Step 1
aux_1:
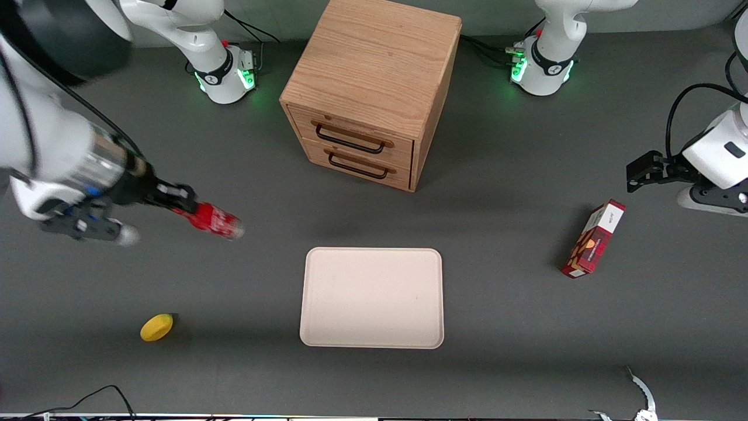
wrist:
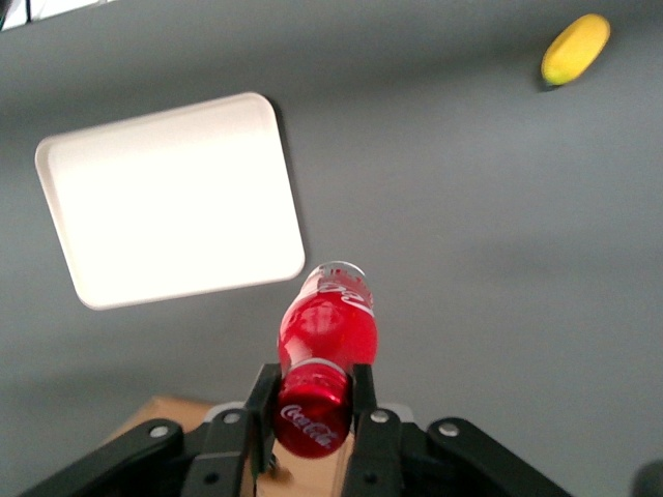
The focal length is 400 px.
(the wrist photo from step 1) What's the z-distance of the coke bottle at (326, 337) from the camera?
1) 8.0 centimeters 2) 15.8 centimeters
2)
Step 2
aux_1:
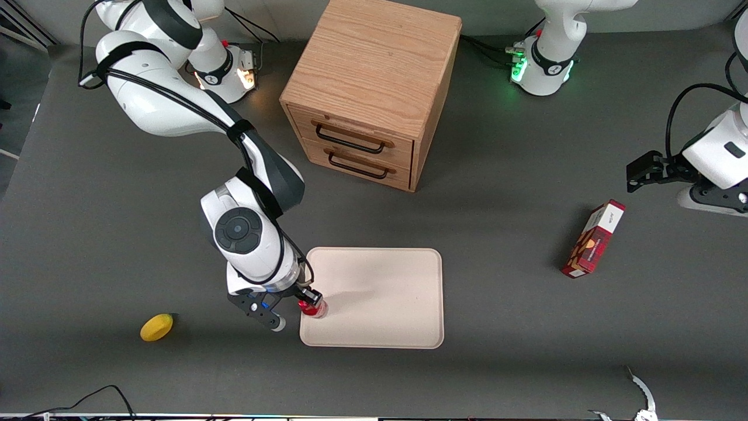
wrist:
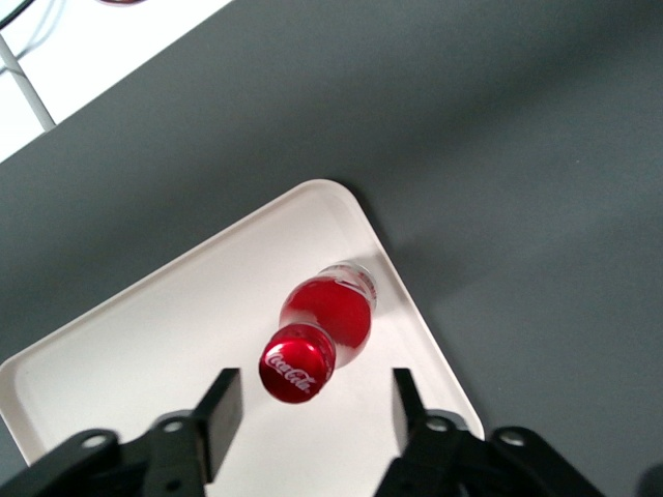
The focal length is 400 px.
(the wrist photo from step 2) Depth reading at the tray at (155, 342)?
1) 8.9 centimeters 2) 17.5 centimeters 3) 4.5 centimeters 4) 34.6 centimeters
4)
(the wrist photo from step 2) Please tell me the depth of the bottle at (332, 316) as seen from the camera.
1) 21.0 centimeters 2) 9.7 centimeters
1)
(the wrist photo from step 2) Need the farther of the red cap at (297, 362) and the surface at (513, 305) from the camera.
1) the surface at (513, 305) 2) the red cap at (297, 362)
1)
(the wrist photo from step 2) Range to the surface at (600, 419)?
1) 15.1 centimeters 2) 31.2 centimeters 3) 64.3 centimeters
2)
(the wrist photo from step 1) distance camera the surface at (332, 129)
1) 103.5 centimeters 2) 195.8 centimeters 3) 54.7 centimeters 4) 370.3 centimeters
3)
